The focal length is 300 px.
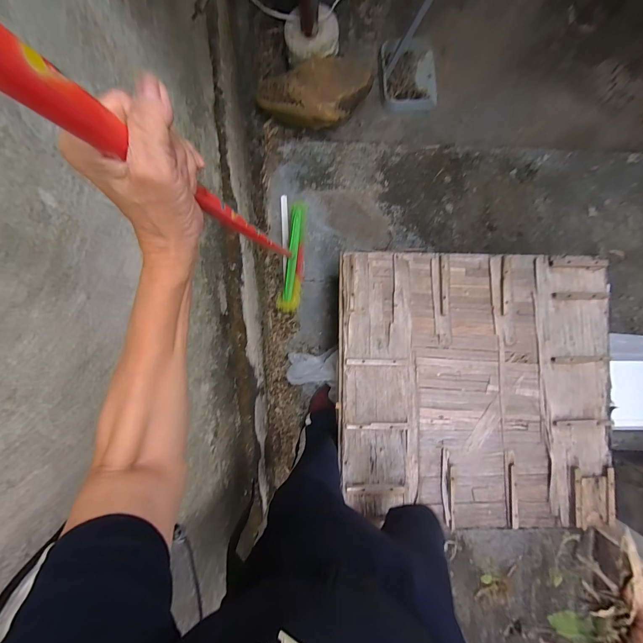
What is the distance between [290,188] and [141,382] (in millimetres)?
1104

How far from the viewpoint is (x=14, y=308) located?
22.8cm

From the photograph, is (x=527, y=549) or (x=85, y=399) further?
(x=527, y=549)

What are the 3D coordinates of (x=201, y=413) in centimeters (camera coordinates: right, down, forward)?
(-23.0, 17.7, 57.0)

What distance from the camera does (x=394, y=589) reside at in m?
0.304

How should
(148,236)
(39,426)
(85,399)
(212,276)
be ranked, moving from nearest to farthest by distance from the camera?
(148,236)
(39,426)
(85,399)
(212,276)

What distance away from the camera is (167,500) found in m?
0.244

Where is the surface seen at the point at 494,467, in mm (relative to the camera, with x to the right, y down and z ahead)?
(535, 453, 923)

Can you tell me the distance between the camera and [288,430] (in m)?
1.155

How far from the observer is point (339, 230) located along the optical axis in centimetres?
118.0

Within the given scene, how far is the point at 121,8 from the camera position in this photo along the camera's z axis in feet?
1.391

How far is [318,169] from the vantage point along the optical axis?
3.930 ft

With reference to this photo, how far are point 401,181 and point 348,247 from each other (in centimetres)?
35.6

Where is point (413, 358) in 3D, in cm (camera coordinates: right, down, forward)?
(28.3, 11.3, 91.7)

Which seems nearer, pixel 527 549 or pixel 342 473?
pixel 342 473

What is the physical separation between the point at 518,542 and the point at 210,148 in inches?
67.90

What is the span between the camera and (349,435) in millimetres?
904

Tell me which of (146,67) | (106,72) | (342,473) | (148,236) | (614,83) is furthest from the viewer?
(614,83)

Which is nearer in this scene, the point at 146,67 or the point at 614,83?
the point at 146,67

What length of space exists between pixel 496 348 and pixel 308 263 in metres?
0.714

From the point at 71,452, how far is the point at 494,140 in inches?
64.85

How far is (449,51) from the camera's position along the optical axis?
1.300 m

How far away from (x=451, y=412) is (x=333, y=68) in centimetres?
124.4
